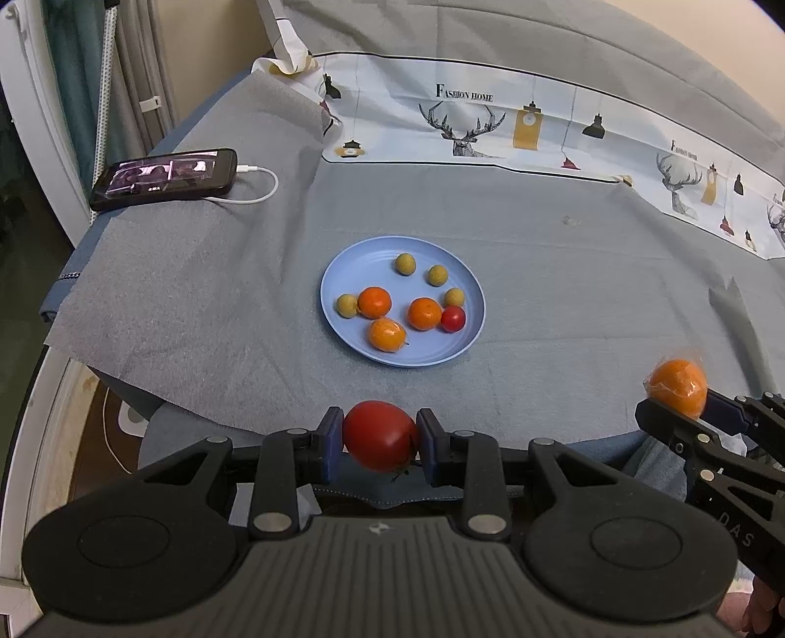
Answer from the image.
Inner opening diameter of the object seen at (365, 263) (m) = 0.186
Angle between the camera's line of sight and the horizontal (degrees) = 55
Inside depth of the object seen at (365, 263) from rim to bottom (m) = 0.020
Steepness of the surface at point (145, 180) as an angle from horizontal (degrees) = 9
